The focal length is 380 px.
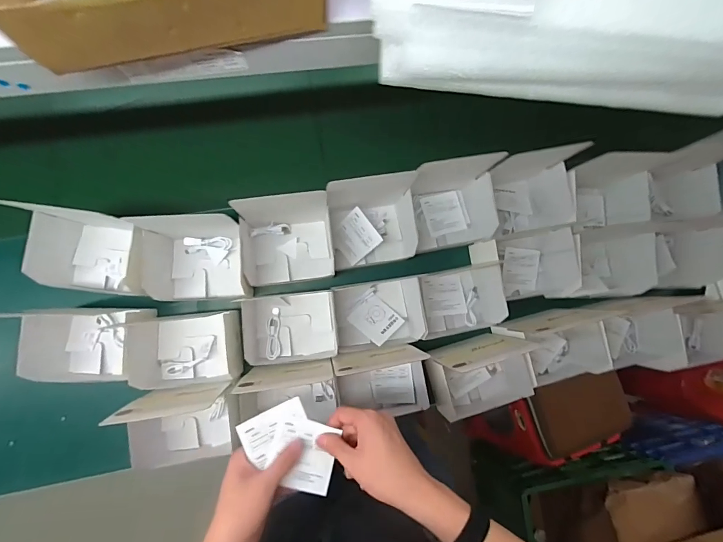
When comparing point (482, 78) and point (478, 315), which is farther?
point (478, 315)

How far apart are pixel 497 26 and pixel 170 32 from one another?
0.714 ft

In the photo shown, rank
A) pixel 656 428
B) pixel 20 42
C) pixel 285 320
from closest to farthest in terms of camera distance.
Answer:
pixel 20 42 → pixel 285 320 → pixel 656 428

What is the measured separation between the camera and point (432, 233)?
0.745 m

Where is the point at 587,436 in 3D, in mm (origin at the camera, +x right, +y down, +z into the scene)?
(619, 453, 1032)

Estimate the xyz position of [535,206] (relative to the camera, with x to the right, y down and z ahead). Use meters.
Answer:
(0.348, -0.128, 0.754)

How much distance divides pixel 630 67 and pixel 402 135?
373 millimetres

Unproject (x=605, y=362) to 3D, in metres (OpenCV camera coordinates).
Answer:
(0.444, 0.167, 0.685)

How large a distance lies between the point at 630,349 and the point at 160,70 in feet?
3.000

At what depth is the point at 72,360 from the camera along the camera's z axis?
0.669 metres

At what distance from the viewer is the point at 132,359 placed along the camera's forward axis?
1.907 feet

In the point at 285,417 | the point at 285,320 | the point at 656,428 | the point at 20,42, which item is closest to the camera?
the point at 20,42

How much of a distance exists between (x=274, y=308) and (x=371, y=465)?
0.361 metres

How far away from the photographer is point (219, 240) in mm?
700

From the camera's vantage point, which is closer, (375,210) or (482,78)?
(482,78)

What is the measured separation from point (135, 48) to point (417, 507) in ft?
1.582

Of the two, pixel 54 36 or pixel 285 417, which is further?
pixel 285 417

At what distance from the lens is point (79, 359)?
664 mm

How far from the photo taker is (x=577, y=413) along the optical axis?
1.007m

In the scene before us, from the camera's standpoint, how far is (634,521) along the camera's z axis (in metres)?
0.966

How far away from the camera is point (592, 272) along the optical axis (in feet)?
2.483

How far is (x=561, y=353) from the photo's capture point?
0.759 metres

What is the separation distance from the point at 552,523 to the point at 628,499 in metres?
0.321
